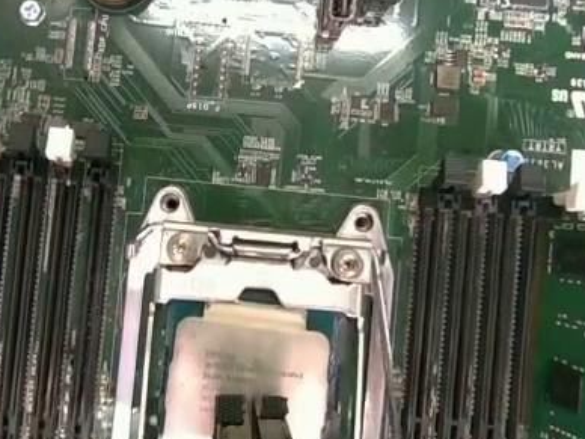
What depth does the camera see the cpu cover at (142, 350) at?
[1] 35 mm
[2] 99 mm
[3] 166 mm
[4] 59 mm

[3] 166 mm

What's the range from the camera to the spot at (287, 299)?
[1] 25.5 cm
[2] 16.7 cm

[2] 16.7 cm

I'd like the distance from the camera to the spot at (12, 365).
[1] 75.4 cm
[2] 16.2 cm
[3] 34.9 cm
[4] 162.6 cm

[2] 16.2 cm

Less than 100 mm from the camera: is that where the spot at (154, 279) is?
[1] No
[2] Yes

[1] No

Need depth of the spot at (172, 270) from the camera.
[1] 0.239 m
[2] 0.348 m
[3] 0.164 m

[3] 0.164 m

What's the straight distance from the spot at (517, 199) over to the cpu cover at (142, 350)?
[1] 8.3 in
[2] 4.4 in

[2] 4.4 in

